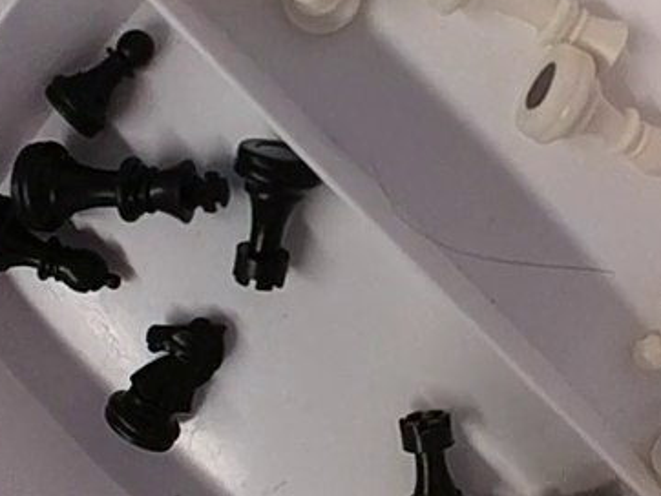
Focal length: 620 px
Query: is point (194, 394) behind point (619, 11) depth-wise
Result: yes
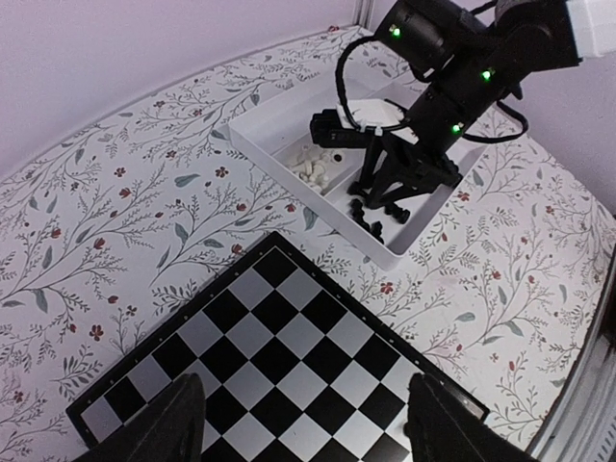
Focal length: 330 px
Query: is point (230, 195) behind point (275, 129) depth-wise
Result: no
